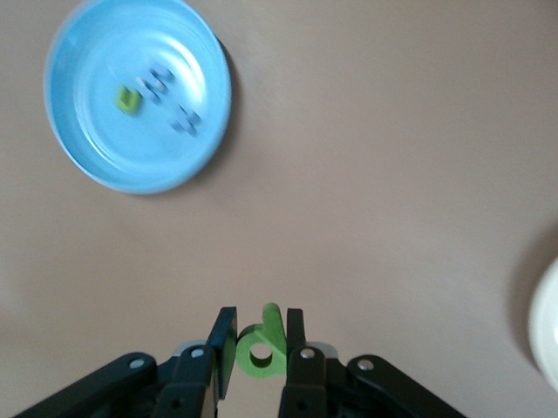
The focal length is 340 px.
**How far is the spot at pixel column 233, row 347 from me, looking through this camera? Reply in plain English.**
The depth is 14.7 cm.

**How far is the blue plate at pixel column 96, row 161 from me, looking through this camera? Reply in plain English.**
The depth is 36.1 cm.

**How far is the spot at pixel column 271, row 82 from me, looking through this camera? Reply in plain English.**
The depth is 34.0 cm.

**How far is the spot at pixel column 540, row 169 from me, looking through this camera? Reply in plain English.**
The depth is 31.4 cm.

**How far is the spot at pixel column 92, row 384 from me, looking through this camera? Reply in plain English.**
The depth is 9.9 cm.

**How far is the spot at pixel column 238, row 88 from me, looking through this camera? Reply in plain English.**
The depth is 34.5 cm.

